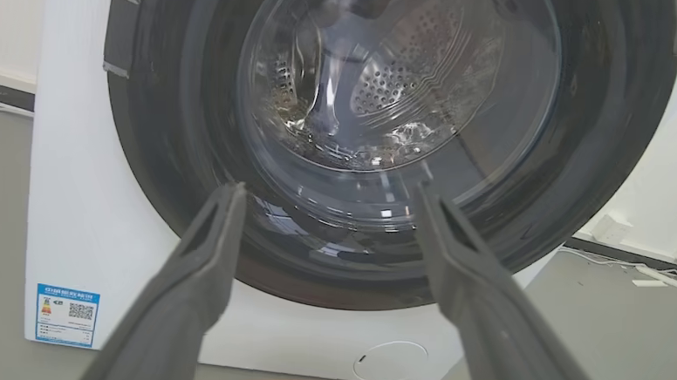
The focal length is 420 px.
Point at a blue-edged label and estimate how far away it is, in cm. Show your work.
Pixel: (67, 305)
Edges: (37, 311), (95, 321)
Span in pixels = √((95 - 37)² + (321 - 311)²) = 59 px
True span ≈ 6.6 cm
Distance from the camera = focal length · true span / span in pixels = 420 · 6.6 / 59 = 47.0 cm
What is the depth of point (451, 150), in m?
0.463
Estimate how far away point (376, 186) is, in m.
0.464
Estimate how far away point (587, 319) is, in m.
1.008
